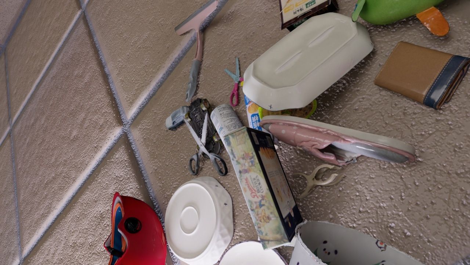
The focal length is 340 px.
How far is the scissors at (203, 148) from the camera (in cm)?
79.5
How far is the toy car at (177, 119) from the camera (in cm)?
91.9
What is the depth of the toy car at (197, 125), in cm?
83.1
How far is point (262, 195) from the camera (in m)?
0.550
